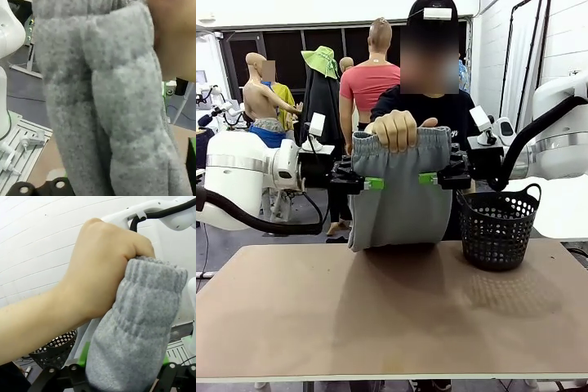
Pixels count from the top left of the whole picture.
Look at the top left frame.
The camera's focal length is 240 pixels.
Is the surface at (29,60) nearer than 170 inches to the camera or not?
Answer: Yes.
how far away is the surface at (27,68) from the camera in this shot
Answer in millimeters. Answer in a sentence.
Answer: Looking through the camera, the surface at (27,68) is about 2798 millimeters away.
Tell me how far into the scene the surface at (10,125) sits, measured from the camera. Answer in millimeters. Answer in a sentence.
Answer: The surface at (10,125) lies at roughly 841 millimeters from the camera.
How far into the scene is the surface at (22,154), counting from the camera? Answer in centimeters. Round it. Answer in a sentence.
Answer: The camera is separated from the surface at (22,154) by 77 centimeters.
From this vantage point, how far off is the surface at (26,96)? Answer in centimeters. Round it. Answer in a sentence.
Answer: Looking through the camera, the surface at (26,96) is about 238 centimeters away.
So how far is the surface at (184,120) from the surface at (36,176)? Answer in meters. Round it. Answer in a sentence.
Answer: Measured point to point, the surface at (184,120) and the surface at (36,176) are 2.36 meters apart.
